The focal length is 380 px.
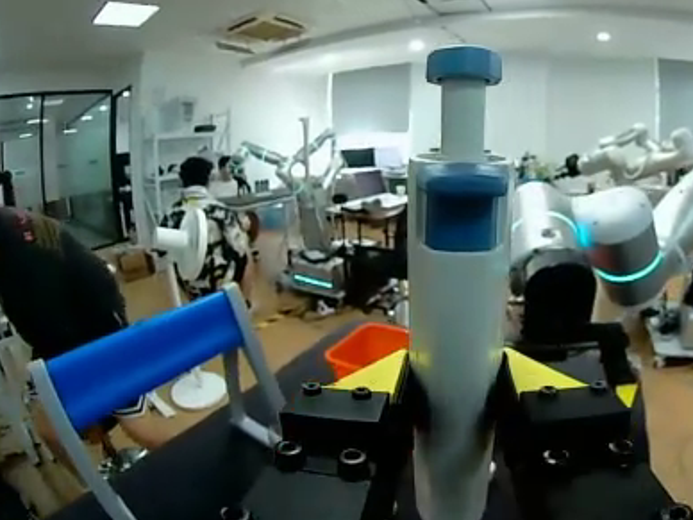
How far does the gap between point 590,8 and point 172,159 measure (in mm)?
4971

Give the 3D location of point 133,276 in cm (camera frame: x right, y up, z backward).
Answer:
(-240.6, -24.9, -374.3)

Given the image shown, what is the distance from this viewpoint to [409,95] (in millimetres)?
4980

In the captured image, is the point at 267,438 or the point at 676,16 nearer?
the point at 267,438

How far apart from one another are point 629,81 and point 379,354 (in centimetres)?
499.2

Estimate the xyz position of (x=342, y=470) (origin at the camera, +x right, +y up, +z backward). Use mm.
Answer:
(-4, -44, -72)

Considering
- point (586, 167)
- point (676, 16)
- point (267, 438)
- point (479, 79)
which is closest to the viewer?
point (479, 79)

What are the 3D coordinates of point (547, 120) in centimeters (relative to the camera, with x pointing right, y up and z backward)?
(256.0, 181.2, -418.3)

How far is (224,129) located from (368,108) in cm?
219.2

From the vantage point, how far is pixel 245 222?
98.17 inches

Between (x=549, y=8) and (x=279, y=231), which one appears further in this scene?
(x=279, y=231)

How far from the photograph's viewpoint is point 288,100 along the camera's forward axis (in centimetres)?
568.7

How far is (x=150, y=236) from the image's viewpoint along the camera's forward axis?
4427mm

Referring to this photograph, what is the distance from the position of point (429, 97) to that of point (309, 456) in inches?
212.42

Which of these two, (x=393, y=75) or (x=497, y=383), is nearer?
(x=497, y=383)

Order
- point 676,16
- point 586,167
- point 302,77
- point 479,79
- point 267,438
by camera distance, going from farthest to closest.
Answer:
point 302,77 → point 676,16 → point 586,167 → point 267,438 → point 479,79

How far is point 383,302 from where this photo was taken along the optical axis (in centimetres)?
284.6

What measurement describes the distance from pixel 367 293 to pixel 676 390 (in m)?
2.208

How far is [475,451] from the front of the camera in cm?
9.2

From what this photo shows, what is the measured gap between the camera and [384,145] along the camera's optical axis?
17.616ft

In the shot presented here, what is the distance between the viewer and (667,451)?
99.4 centimetres

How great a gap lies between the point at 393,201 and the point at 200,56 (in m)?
3.728

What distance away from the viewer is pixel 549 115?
13.618ft
